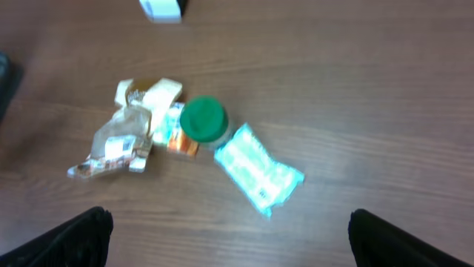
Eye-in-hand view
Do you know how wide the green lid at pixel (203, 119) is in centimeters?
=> 6.8 centimeters
